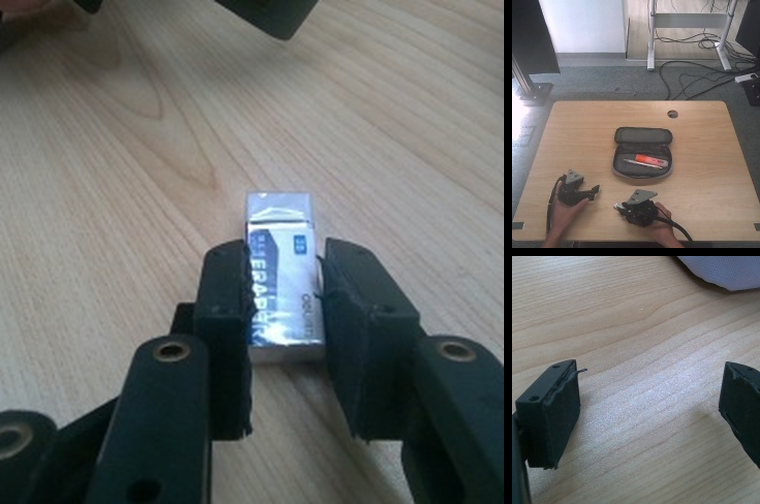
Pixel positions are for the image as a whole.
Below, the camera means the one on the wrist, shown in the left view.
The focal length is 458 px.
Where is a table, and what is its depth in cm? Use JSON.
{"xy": [63, 210], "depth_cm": 14.3}
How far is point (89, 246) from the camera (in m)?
0.134
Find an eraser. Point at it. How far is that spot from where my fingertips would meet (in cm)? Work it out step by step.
Where the fingertips would meet: pixel (282, 278), depth: about 11.2 cm
Eraser: pixel (284, 276), depth: about 9.1 cm
Forward = object depth - fingertip depth = 9.1 - 11.2 = -2.1 cm
Right of the fingertips: about -0.1 cm
Down from the fingertips: about -0.2 cm
Distance = sqrt(forward^2 + right^2 + down^2) = sqrt((-2.1)^2 + (-0.1)^2 + (-0.2)^2) = 2.1 cm
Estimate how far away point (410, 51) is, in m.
0.164
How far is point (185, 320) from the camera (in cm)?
8.5
